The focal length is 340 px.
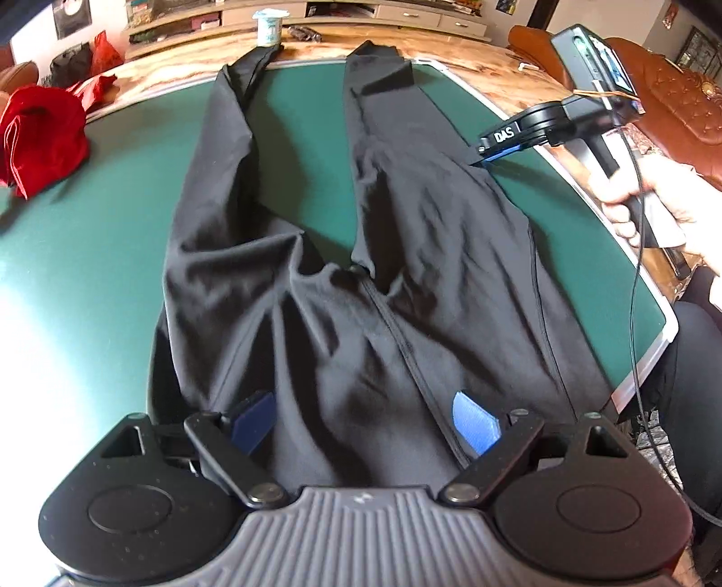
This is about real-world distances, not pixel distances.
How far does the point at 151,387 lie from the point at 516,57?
1.173 meters

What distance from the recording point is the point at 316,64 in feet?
1.302

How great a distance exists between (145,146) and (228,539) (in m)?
0.368

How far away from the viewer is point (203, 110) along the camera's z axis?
302mm

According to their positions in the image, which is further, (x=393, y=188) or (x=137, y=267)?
(x=393, y=188)

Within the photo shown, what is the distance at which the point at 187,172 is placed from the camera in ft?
0.816

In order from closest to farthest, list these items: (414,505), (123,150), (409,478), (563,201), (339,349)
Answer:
(414,505) < (409,478) < (339,349) < (123,150) < (563,201)

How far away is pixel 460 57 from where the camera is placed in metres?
0.577

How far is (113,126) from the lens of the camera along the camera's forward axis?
0.923 ft

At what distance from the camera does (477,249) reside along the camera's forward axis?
25.2 cm

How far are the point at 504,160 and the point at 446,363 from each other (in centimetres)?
27.9

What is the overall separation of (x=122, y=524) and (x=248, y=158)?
0.282 metres

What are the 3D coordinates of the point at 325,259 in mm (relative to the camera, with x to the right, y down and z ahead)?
(-27, -35, 229)

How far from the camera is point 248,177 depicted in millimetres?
252

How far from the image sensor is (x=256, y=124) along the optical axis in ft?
0.979

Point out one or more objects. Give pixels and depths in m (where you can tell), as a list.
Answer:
- green mat (113,217): 0.221 m
- crumpled red garment (43,136)

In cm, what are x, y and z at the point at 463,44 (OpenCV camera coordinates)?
(26.8, -71.6, 66.5)

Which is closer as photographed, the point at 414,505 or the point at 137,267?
the point at 414,505
